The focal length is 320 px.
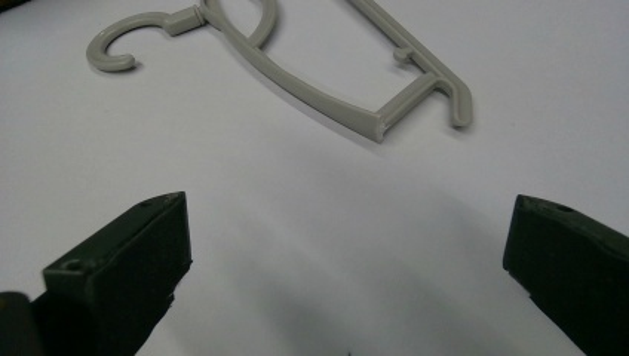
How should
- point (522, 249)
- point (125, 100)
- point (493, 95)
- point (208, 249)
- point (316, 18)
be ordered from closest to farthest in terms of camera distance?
point (522, 249) → point (208, 249) → point (493, 95) → point (125, 100) → point (316, 18)

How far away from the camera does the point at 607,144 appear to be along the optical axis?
153 mm

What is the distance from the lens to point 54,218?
0.504ft

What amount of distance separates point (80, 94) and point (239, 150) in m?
0.122

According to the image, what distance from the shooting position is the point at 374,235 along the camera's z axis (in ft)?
0.447

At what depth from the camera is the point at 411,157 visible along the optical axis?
15.7 centimetres

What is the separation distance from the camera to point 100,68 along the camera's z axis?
215 mm

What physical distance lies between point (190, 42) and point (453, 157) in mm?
191

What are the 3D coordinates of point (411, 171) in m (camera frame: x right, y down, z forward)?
(0.046, -0.003, 0.153)

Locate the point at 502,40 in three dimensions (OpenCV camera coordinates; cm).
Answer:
(11.9, -8.7, 20.3)

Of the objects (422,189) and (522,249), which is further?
(422,189)

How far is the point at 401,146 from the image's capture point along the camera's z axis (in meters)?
0.162

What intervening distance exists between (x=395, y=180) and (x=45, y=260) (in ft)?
0.529

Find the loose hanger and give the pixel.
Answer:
[327, 95]

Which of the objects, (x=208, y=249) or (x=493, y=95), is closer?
(x=208, y=249)

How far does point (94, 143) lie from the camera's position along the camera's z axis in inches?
7.06

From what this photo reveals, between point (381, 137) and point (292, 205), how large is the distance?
57mm

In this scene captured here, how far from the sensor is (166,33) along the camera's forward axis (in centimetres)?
23.5
